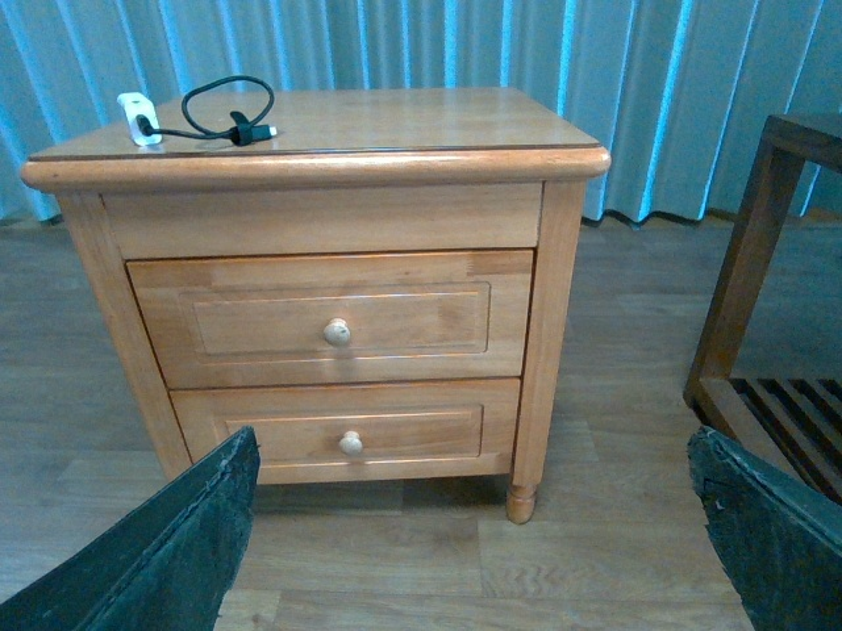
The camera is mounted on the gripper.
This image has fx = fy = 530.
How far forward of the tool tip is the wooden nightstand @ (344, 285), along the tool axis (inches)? 14.4 in.
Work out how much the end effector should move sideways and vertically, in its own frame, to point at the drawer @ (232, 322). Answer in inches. Left: 7.6 in, down: 7.3 in.
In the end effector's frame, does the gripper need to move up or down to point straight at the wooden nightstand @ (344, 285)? Down.
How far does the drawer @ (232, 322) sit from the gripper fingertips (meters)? 0.449 m.
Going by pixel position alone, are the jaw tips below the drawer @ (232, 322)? Yes.
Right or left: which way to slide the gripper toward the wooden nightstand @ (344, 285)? Left.
